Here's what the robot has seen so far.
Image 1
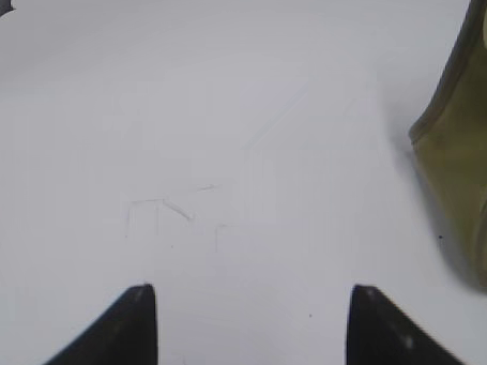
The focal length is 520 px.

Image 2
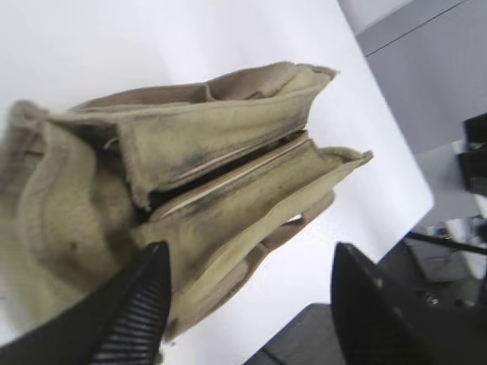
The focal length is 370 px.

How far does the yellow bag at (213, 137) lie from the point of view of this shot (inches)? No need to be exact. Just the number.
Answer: 8
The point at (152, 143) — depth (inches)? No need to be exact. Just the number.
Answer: 6
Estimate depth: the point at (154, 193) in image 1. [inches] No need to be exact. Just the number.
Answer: 18
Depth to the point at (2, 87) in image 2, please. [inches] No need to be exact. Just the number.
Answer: 12
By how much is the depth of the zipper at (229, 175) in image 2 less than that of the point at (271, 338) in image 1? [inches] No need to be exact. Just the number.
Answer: 6
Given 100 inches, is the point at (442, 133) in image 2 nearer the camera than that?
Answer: yes
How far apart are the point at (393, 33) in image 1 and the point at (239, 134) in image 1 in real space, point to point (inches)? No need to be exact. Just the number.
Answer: 9
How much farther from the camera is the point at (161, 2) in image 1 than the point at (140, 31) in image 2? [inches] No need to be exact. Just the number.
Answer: 9
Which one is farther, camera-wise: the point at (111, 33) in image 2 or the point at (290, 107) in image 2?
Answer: point at (111, 33) in image 2
